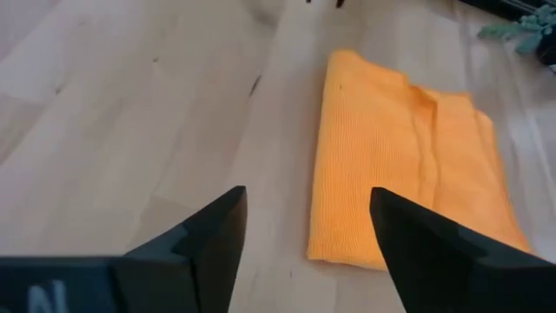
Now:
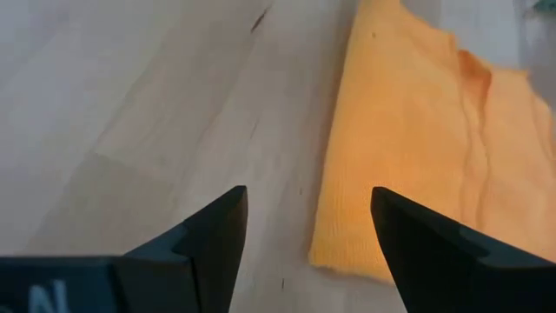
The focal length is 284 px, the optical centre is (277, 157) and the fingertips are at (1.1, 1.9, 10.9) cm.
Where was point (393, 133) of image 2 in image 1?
[361, 158]
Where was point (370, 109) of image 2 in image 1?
[343, 143]
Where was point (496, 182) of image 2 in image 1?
[447, 184]
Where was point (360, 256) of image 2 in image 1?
[350, 249]
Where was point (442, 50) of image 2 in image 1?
[397, 89]
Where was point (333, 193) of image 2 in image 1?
[321, 205]
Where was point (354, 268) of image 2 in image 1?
[344, 259]
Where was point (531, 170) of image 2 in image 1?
[476, 172]
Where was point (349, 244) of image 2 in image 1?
[339, 240]
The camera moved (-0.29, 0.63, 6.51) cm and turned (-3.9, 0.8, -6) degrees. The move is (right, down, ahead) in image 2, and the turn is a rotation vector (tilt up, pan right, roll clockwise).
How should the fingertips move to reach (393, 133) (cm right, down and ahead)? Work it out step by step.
Same point in image 1: (361, 158)
Lens distortion: small
Corrected for the turn = (361, 158) rotated by (3.9, -0.8, 6) degrees = (357, 147)
Disparity in x = 357 − 393 = -36 px
Pixels from centre = 357 − 277 = 80 px
Depth = (focal length × move right − pixels from centre × move ahead) / disparity = (284 × (-0.29) − 80 × 6.51) / (-36) = (-82.36 − 520.8) / (-36) = -603.16 / (-36) = 16.8 cm
Right of the camera = (x − centre x) × depth / focal length = (393 − 277) × 16.8 / 284 = 6.9 cm
Down from the camera = (y − centre y) × depth / focal length = (133 − 157) × 16.8 / 284 = -1.4 cm
Offset = (right, down, depth) − fingertips = (6.9, -1.4, 16.8) − (1.1, 1.9, 10.9) = (5.8, -3.3, 5.9) cm
Between the fingers? no
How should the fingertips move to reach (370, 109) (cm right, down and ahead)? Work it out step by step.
Same point in image 1: (343, 143)
Lens distortion: small
Corrected for the turn = (343, 143) rotated by (3.9, -0.8, 6) degrees = (341, 130)
Disparity in x = 341 − 370 = -29 px
Pixels from centre = 341 − 277 = 64 px
Depth = (focal length × move right − pixels from centre × move ahead) / disparity = (284 × (-0.29) − 64 × 6.51) / (-29) = (-82.36 − 416.64) / (-29) = -499 / (-29) = 17.2 cm
Right of the camera = (x − centre x) × depth / focal length = (370 − 277) × 17.2 / 284 = 5.6 cm
Down from the camera = (y − centre y) × depth / focal length = (109 − 157) × 17.2 / 284 = -2.9 cm
Offset = (right, down, depth) − fingertips = (5.6, -2.9, 17.2) − (1.1, 1.9, 10.9) = (4.5, -4.8, 6.3) cm
Between the fingers? no
